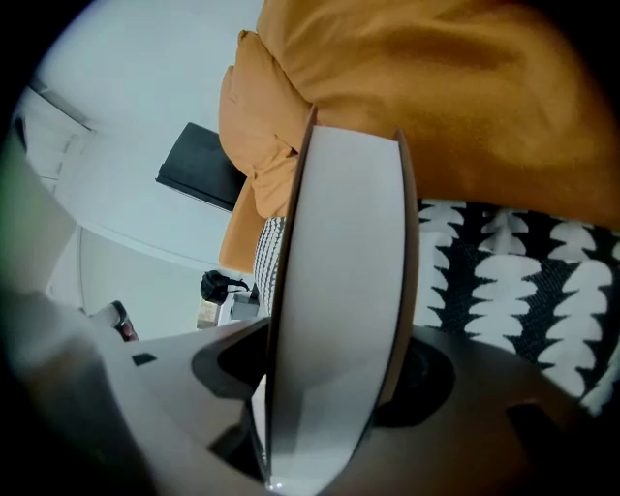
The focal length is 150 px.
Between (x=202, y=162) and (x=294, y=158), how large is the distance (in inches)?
28.66

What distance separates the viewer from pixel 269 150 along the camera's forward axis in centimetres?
38.5

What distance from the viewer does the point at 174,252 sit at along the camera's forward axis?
118.3 centimetres

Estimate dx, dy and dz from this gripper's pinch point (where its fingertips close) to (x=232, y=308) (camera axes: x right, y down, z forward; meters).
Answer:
(-0.912, 0.664, 1.412)

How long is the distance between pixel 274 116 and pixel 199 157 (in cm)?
75.5

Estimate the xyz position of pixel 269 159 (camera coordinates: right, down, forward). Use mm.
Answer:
(-131, -275, 409)

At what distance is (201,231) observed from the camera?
128.2 centimetres

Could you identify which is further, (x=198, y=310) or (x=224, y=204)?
(x=198, y=310)

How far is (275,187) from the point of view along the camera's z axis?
0.460 metres

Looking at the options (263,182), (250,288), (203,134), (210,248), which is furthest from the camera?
(250,288)

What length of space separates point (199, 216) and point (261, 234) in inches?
40.37

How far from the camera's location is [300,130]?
28.0 centimetres

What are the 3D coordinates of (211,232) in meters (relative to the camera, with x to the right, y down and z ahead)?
(-1.029, -0.157, 1.333)

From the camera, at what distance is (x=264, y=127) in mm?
314

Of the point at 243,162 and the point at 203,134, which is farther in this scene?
the point at 203,134

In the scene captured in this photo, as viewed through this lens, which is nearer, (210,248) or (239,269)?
(239,269)

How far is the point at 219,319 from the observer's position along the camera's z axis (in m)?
1.646

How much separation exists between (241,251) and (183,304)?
1596mm

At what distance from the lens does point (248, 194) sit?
2.217ft

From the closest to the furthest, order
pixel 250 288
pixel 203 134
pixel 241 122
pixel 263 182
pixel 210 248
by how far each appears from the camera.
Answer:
1. pixel 241 122
2. pixel 263 182
3. pixel 203 134
4. pixel 210 248
5. pixel 250 288

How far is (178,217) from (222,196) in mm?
844

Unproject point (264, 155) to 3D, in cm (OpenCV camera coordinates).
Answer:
(-14.7, -28.9, 40.6)

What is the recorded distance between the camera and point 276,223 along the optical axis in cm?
60.7

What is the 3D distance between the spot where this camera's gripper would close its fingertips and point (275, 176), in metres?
0.447

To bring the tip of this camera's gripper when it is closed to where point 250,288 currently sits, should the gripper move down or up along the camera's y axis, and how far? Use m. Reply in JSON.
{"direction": "down", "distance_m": 0.456}

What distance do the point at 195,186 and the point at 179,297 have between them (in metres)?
1.533
